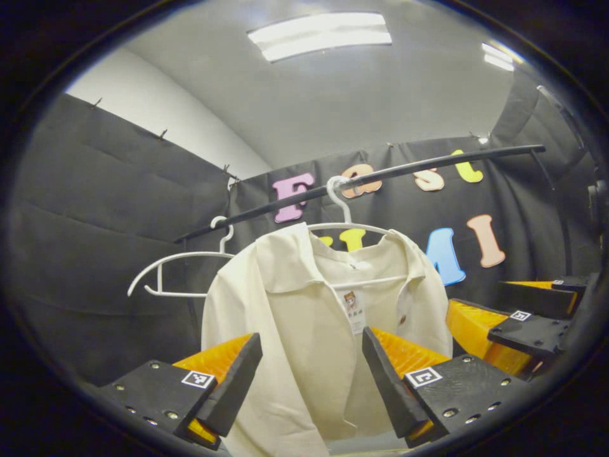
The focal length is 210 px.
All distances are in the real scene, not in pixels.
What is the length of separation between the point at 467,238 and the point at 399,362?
954 mm

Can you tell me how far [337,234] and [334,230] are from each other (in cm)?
3.3

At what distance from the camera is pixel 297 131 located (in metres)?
2.433

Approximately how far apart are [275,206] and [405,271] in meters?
0.299

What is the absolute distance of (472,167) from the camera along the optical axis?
2.659 ft

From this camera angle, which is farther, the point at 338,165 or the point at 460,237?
the point at 338,165

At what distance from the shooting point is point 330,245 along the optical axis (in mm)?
1021

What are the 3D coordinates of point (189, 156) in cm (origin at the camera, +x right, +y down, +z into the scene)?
(-84.6, -59.7, 122.5)

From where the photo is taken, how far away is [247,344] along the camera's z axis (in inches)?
4.73

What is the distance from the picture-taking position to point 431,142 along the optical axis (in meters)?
1.036

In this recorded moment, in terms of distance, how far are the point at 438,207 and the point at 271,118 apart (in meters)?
2.265

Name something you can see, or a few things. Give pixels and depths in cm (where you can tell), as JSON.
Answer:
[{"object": "cream shirt", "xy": [309, 317], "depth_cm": 23.0}, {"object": "white hanger", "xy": [347, 224]}, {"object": "black rail", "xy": [411, 168], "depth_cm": 34.4}]

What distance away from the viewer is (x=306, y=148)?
2732 millimetres

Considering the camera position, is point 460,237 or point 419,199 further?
point 419,199

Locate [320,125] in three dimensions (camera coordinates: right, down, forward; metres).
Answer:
(0.194, -1.522, 2.318)

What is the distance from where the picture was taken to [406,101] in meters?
1.767

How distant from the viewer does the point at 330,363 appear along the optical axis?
0.209 meters
